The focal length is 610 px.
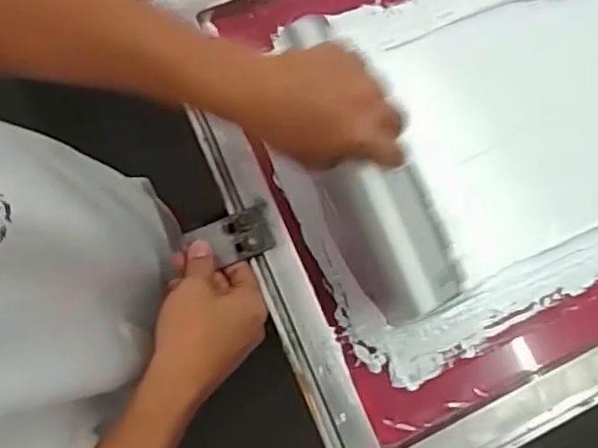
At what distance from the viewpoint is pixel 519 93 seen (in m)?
0.56

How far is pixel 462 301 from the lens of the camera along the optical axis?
524 millimetres

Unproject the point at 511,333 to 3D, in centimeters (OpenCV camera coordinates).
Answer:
(18.6, 9.3, 52.4)

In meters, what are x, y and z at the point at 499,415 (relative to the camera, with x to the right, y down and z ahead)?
(0.162, 0.151, 0.488)

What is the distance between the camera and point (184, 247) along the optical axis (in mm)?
508

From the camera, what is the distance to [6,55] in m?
0.38

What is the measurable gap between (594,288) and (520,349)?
8.7 centimetres

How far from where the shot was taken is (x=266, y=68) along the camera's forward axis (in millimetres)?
376

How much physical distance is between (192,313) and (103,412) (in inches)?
3.95

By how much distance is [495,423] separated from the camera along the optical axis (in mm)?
487

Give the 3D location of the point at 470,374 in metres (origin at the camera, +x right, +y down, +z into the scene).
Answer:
(0.147, 0.126, 0.518)

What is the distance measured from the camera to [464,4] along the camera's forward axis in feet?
1.87

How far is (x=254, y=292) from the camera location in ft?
1.53

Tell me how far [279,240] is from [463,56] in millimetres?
251

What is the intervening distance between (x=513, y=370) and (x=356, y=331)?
13.7 cm

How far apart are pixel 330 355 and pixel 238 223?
13.0 centimetres

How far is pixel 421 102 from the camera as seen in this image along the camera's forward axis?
1.853 ft

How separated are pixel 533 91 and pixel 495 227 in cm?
13.7
